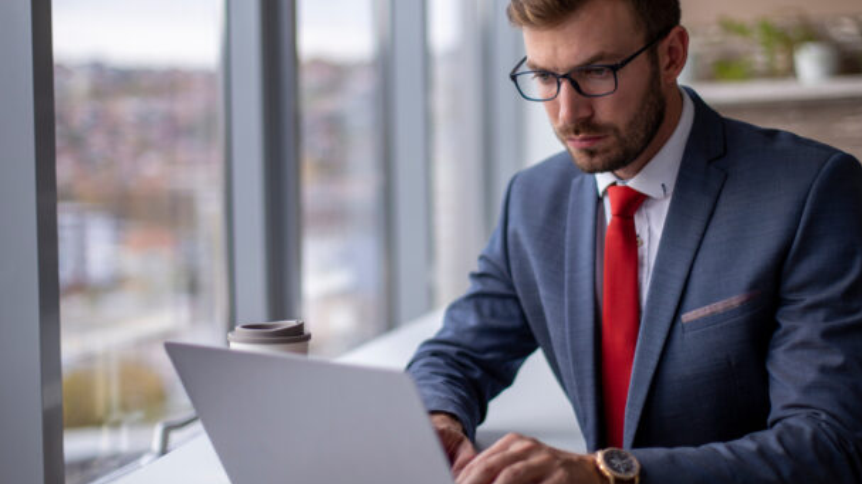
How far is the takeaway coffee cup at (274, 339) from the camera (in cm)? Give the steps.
Opposite edges: (228, 332), (310, 340)
Real span ≈ 11.8 cm
Span in pixels = √((310 - 228)² + (340 - 332)²) = 82 px
Focal length ≈ 870 px
Distance = focal length × real span / span in pixels = 870 × 11.8 / 82 = 125.2 cm
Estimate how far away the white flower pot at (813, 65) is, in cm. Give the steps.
Opposite edges: (793, 63), (840, 63)
Real span ≈ 17.4 cm
Span in pixels = 840 - 793 = 47 px
Distance = focal length × real span / span in pixels = 870 × 17.4 / 47 = 322.1 cm
